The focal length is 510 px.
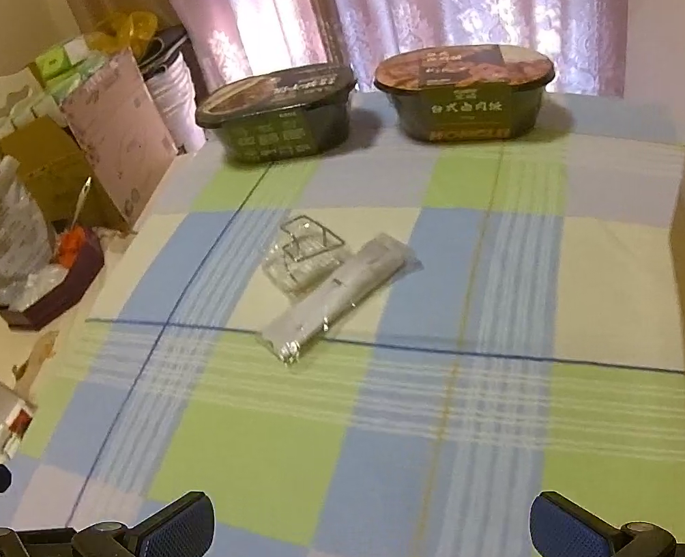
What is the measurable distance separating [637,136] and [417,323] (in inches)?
15.47

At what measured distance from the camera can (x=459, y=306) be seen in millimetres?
418

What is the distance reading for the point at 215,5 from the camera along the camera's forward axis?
4.768ft

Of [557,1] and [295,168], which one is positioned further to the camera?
[557,1]

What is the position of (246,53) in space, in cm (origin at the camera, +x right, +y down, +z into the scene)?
(-31.7, -75.8, 156.4)

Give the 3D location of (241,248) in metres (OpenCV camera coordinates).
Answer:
(-0.108, -0.034, 0.541)

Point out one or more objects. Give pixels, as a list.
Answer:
- clear plastic tray (303,253)
- clear wrapper (338,296)

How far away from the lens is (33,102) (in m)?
1.076

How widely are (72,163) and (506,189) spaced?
1027 mm

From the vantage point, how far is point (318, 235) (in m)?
0.491

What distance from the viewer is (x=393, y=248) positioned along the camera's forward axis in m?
0.466

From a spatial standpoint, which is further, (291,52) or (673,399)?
(291,52)

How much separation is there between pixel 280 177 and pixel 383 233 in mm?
196

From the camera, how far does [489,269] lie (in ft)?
1.440

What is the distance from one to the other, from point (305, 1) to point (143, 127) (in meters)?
0.596

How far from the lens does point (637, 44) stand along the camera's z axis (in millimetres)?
1081

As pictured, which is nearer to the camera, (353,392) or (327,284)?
(353,392)

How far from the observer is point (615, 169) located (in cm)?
50.2
